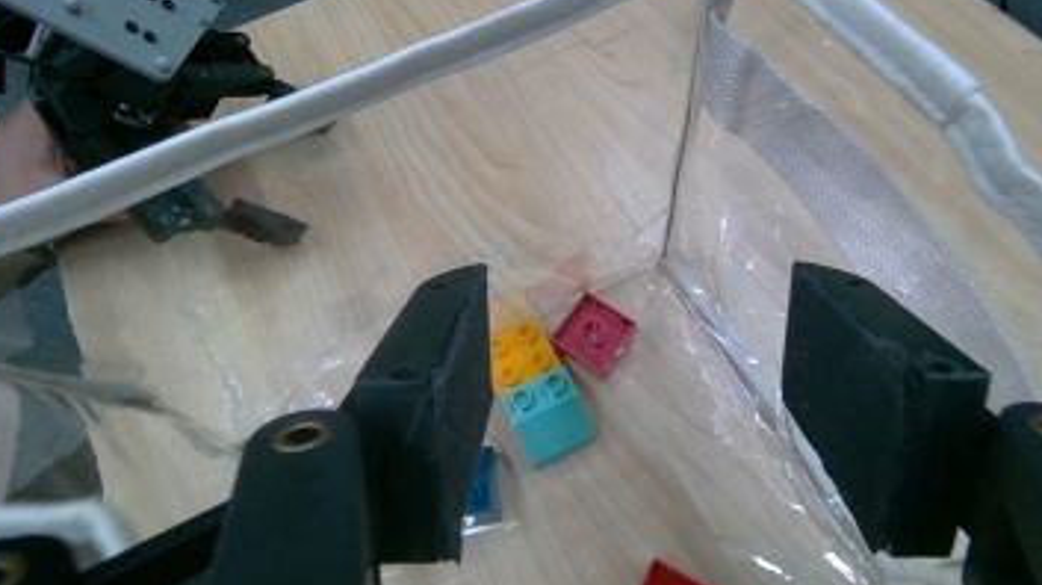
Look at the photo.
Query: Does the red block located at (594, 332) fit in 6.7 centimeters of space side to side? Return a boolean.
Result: true
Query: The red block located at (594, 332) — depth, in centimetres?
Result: 32.0
